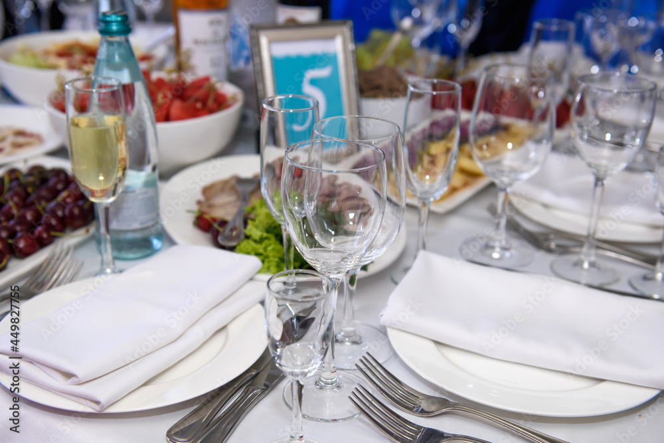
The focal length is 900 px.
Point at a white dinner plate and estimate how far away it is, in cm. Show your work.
Position in the image: (211, 173)
Edge pixels: (161, 188), (400, 252)
Span in the image = √((400 − 161)² + (252 − 188)²) = 247 px
Real span ≈ 26.7 cm
Distance = focal length × real span / span in the image = 900 × 26.7 / 247 = 97.3 cm
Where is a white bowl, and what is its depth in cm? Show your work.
Position in the image: (184, 133)
Edge pixels: (58, 133), (236, 129)
Span in the image = √((236 − 58)² + (133 − 129)²) = 178 px
Real span ≈ 20.8 cm
Distance = focal length × real span / span in the image = 900 × 20.8 / 178 = 105.2 cm
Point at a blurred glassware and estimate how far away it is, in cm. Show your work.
Position in the image: (605, 152)
Edge pixels: (581, 281), (619, 72)
Span in the image = √((619 − 581)² + (281 − 72)²) = 212 px
Real span ≈ 20.6 cm
Distance = focal length × real span / span in the image = 900 × 20.6 / 212 = 87.5 cm
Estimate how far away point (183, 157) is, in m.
1.067
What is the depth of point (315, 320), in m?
0.633
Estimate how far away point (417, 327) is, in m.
0.752
